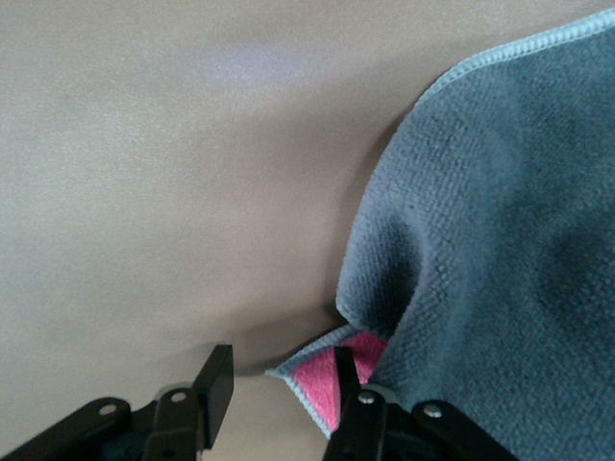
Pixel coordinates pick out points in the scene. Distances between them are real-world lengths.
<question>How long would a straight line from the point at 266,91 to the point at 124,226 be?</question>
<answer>7.8cm</answer>
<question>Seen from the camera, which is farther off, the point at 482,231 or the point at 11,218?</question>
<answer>the point at 11,218</answer>
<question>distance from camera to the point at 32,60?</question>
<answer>13.4cm</answer>
